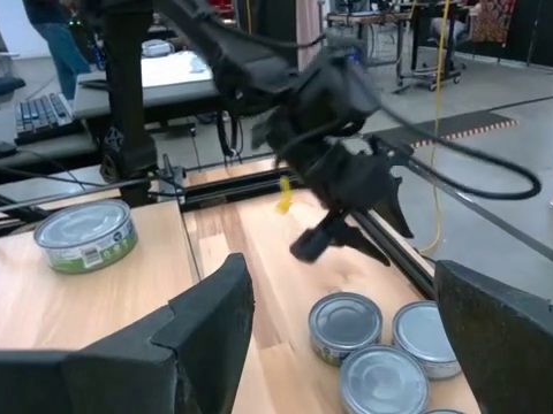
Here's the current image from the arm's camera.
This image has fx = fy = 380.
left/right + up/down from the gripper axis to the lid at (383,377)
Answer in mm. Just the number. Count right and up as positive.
[58, -227]
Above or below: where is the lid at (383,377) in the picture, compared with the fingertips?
Below
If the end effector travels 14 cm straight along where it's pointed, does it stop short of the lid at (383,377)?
Yep
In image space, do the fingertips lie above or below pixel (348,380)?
Above
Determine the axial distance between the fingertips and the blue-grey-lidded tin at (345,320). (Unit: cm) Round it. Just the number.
27
